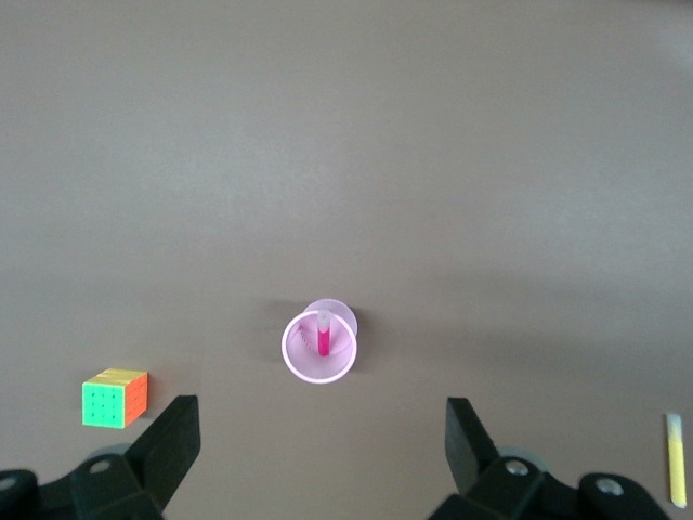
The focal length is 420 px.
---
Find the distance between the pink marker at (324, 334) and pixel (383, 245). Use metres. About 0.148 m, straight-line.
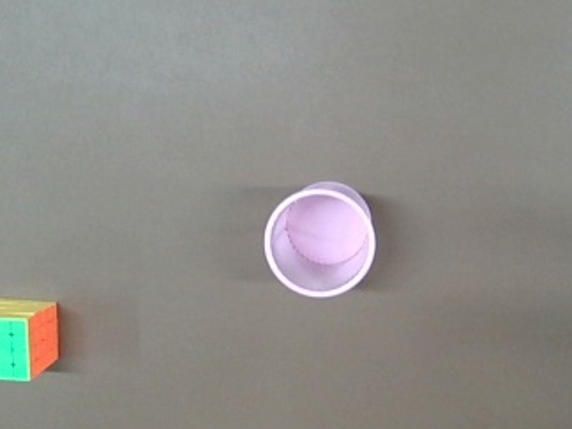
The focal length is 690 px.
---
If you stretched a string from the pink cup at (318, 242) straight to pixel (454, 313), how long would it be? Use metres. I'd say 0.149 m.
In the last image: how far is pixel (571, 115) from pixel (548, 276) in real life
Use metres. 0.153 m or so.
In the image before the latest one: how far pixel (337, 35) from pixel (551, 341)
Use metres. About 0.511 m apart.
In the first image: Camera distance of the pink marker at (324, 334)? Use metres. Somewhere near 0.535 m.
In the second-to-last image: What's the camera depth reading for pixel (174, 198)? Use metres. Pixel (174, 198) sits about 0.595 m away.
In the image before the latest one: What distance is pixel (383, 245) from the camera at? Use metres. 0.583 m or so.
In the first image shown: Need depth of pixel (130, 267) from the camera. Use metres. I'd estimate 0.609 m.
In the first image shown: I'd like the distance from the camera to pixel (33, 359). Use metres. About 0.631 m from the camera.
